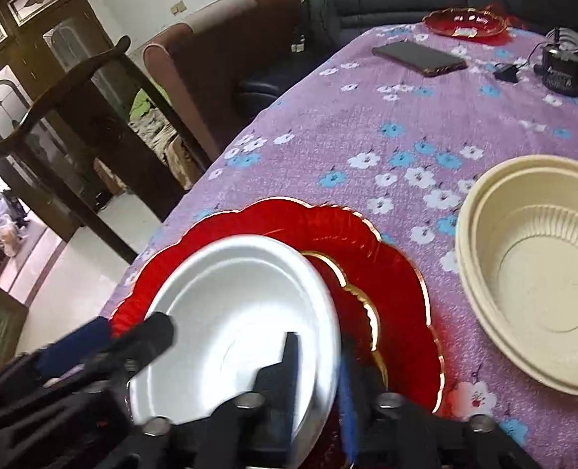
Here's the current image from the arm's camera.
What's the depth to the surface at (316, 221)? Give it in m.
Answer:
About 0.179 metres
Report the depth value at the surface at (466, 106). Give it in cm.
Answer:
About 27.1 centimetres
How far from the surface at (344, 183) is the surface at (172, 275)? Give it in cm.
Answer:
About 15.8 centimetres
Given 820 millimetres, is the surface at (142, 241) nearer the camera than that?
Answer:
No
